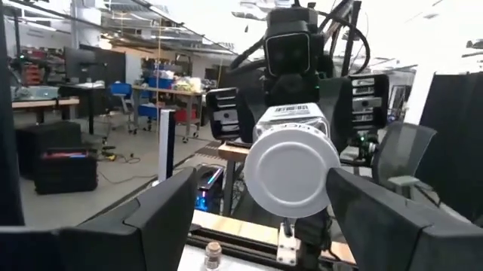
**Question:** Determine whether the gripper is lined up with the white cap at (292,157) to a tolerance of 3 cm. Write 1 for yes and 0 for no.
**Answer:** 1

